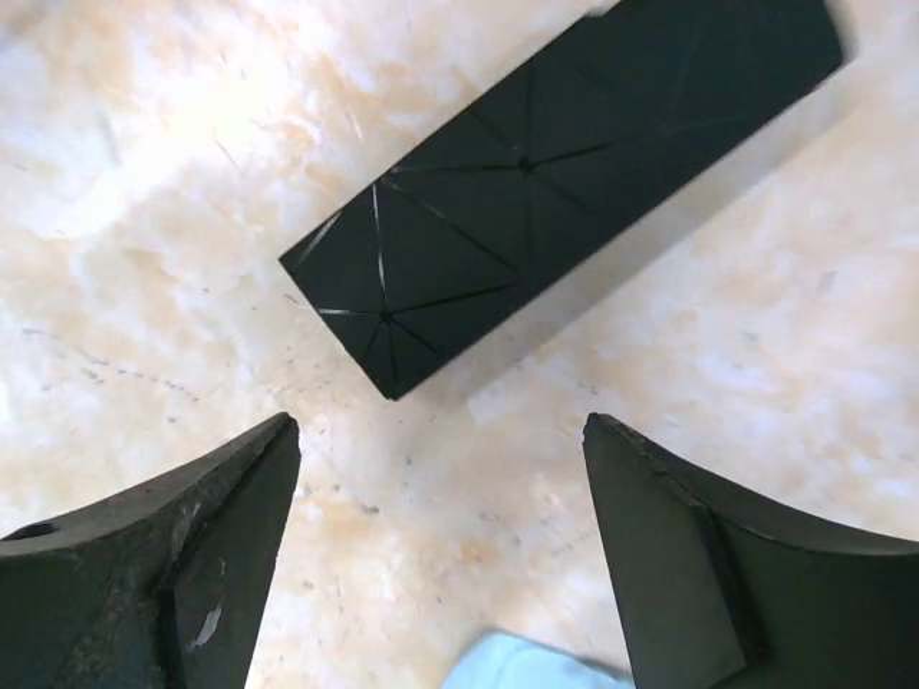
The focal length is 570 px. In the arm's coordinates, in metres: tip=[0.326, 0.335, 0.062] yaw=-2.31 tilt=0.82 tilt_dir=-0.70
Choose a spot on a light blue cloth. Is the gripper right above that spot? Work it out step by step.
Light blue cloth: pixel (506, 661)
Going straight down, the gripper lands at: (451, 400)
Gap right in the picture ≈ 0.021 m
Gap up in the picture ≈ -0.096 m
Picture right, in the arm's axes = (cos(yaw), sin(yaw)) = (cos(-2.31), sin(-2.31)) = (-0.674, -0.739)
Picture up, in the arm's axes = (-sin(yaw), cos(yaw)) = (0.739, -0.674)
Move = gap right × picture right + gap up × picture up = 0.021 × (-0.674, -0.739) + (-0.096) × (0.739, -0.674) = (-0.085, 0.049) m
Target = tip + move = (0.326, 0.335) + (-0.085, 0.049) = (0.241, 0.384) m
Length of the move = √((-0.085)² + 0.049²) = 0.098 m
Lined up (within 0.02 m)? 0.098 ≥ 0.02, so no
